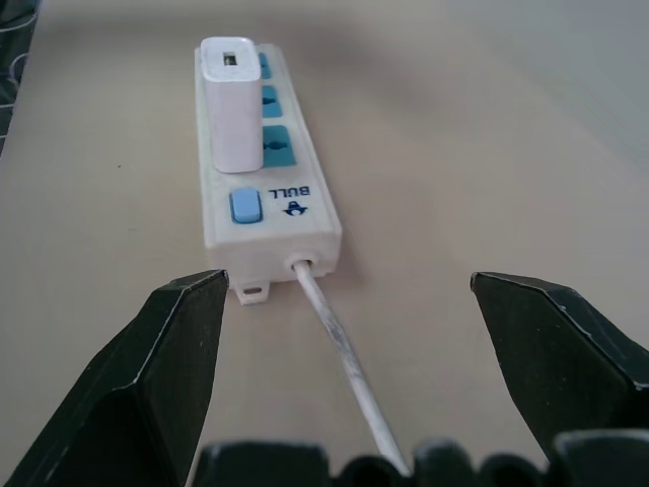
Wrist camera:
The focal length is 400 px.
1. If the camera's axes are x right, y down, z forward, what are the coordinates of the power strip relative to the camera, in mm?
[-22, -11, 173]
2. Where in 3D space is the pale blue switch, relative to the camera? Use the camera axes x right, y down, z forward and give the answer in mm.
[-32, -19, 174]
